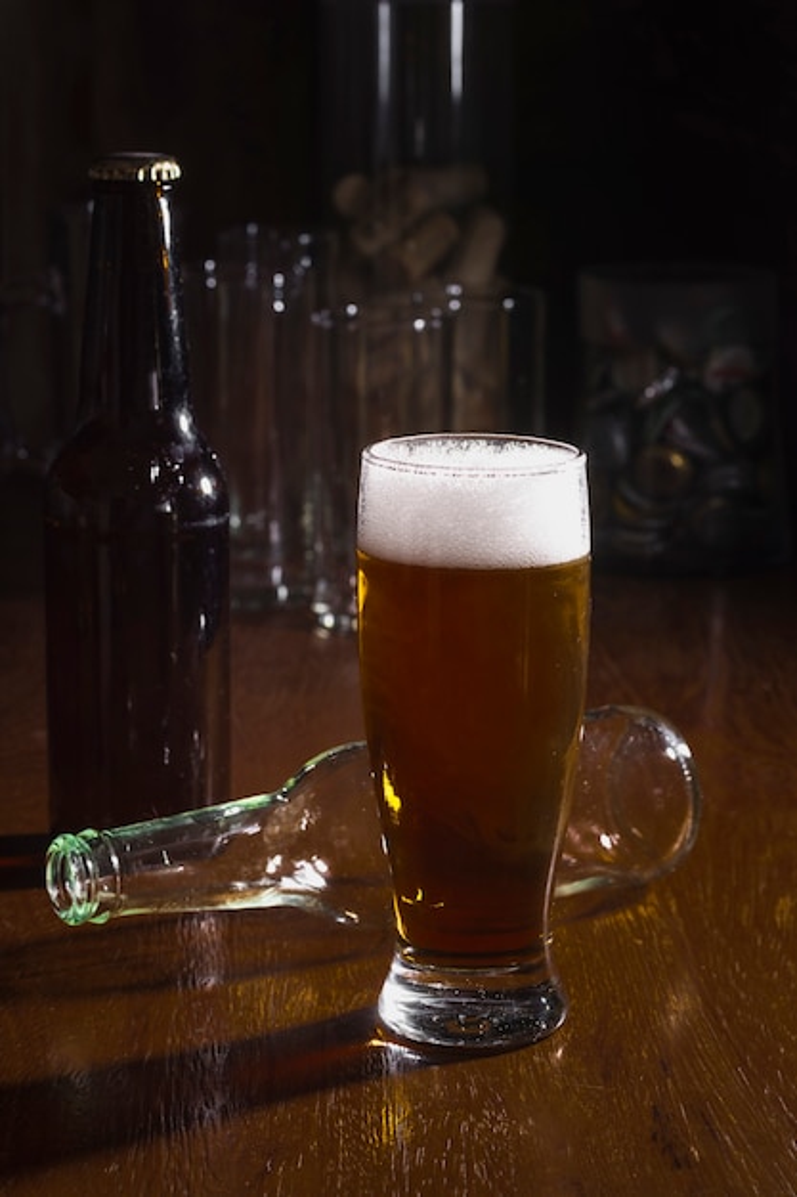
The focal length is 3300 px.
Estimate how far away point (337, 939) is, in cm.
105.6
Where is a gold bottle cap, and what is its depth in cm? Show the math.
Pixel: (136, 169)
Edge pixels: (90, 169), (178, 169)
Span in the image = 178 − 90 = 88 px
True span ≈ 2.9 cm
Distance from the camera = focal length × true span ÷ span in the image = 3300 × 2.9 ÷ 88 = 108.8 cm
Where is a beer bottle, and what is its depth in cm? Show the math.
Pixel: (136, 538)
Edge pixels: (136, 153), (136, 813)
Span in the image = 813 − 153 = 660 px
True span ≈ 22.0 cm
Distance from the camera = focal length × true span ÷ span in the image = 3300 × 22.0 ÷ 660 = 110.0 cm
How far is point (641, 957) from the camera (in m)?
1.04
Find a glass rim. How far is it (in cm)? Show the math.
Pixel: (482, 465)
Edge pixels: (362, 454), (585, 456)
Span in the image = √((585 − 362)² + (456 − 454)²) = 223 px
True span ≈ 6.7 cm
Distance from the camera = focal length × true span ÷ span in the image = 3300 × 6.7 ÷ 223 = 99.1 cm
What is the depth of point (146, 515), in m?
1.09
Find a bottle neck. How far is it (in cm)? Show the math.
Pixel: (134, 308)
Edge pixels: (132, 184), (136, 419)
Span in the image = √((136 − 132)² + (419 − 184)²) = 235 px
True span ≈ 7.8 cm
Distance from the camera = focal length × true span ÷ span in the image = 3300 × 7.8 ÷ 235 = 109.5 cm
